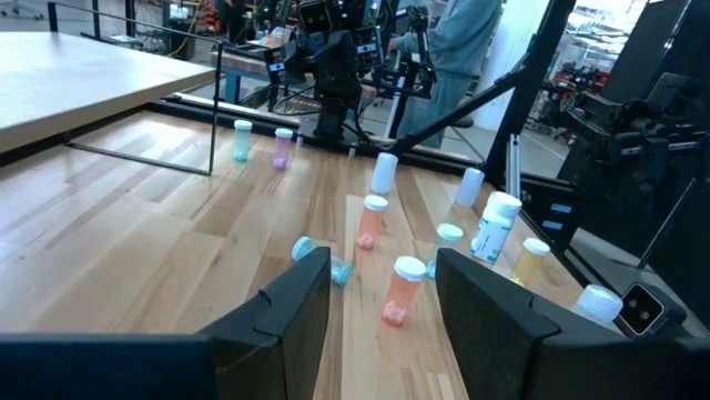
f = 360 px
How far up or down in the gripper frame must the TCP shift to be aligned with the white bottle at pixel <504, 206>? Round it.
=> Down by 10 centimetres
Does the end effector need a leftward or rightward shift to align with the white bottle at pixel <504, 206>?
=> Right
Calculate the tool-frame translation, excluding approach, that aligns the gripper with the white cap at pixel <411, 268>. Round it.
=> Right by 3 centimetres, then down by 10 centimetres
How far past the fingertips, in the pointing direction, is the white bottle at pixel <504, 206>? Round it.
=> Roughly 32 centimetres
